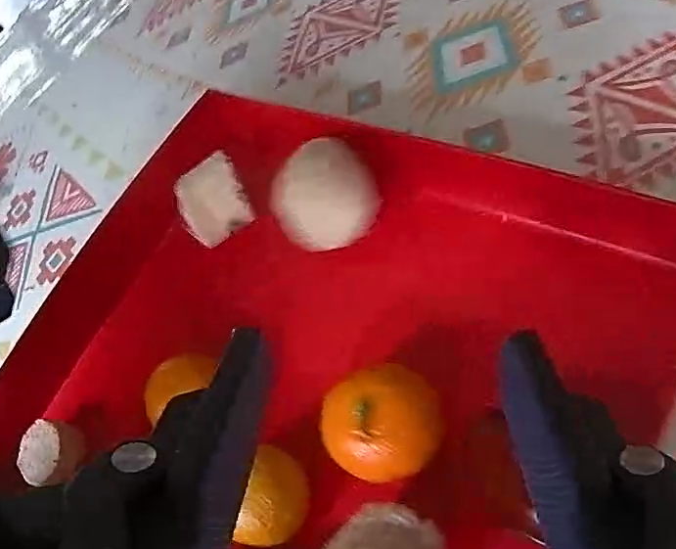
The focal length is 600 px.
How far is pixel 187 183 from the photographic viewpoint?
0.246 metres

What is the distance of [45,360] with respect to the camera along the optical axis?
9.81 inches

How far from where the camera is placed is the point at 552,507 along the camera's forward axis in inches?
3.06

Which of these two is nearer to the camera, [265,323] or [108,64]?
[265,323]

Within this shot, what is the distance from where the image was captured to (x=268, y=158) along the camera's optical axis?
0.908ft

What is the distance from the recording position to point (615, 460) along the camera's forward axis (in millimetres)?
77

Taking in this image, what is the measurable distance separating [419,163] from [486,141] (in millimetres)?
40

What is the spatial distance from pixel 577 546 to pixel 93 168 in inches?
13.59

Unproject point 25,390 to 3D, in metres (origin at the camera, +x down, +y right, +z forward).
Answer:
(0.057, -0.142, 0.245)

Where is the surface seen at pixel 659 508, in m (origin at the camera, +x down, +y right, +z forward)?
(0.032, 0.040, 0.065)

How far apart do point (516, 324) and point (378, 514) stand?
0.077 metres

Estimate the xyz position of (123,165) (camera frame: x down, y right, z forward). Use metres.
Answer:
(-0.060, -0.126, 0.332)

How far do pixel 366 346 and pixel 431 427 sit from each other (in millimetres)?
51

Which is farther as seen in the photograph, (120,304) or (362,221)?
(120,304)

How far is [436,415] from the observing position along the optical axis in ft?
0.549

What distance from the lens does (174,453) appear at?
0.085 meters

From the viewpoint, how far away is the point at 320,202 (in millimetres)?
213

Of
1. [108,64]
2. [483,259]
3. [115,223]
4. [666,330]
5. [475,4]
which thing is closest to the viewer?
[666,330]

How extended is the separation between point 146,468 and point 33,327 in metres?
0.192

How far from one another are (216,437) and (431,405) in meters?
0.091

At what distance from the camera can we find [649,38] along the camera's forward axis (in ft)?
0.744

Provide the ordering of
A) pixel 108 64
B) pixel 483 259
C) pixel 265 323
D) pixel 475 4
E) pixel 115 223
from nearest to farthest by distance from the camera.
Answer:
1. pixel 483 259
2. pixel 265 323
3. pixel 115 223
4. pixel 475 4
5. pixel 108 64

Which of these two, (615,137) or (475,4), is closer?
(615,137)
